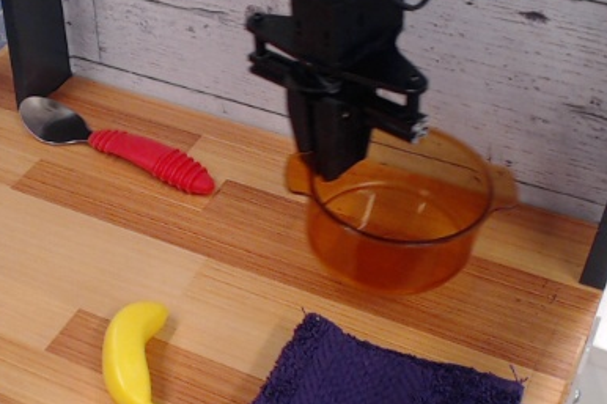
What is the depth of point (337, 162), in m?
0.453
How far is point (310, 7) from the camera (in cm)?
40.9
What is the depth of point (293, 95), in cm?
44.8
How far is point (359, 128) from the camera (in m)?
0.440
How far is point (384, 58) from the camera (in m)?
0.420
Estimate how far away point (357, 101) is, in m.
0.429
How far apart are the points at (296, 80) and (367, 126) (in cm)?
4.3
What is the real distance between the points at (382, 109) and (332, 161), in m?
0.041
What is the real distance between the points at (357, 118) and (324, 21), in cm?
5.0
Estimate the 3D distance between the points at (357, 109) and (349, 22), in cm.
4.1
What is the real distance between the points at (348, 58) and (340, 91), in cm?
1.7
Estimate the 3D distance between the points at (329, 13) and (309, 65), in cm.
3.0
